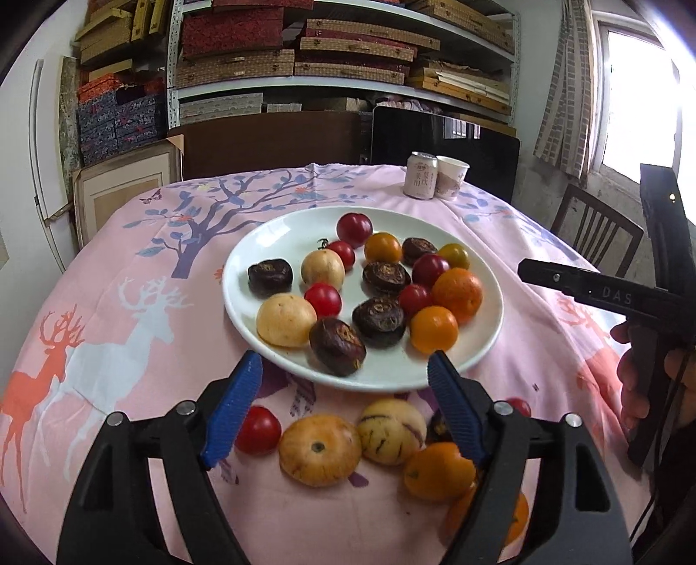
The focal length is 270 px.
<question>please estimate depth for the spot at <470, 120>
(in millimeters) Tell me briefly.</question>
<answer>Roughly 1133mm from the viewpoint.</answer>
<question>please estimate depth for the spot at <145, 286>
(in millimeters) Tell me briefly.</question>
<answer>Roughly 231mm from the viewpoint.</answer>
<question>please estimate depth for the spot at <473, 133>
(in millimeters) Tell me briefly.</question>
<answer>Roughly 1134mm from the viewpoint.</answer>
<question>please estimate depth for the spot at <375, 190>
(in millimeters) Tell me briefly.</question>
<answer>Roughly 514mm from the viewpoint.</answer>
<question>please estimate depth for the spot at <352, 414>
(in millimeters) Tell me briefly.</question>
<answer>Roughly 159mm from the viewpoint.</answer>
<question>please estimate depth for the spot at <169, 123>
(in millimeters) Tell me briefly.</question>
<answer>Roughly 850mm from the viewpoint.</answer>
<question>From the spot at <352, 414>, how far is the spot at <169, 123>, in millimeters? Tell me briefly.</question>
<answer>Close to 1333mm.</answer>
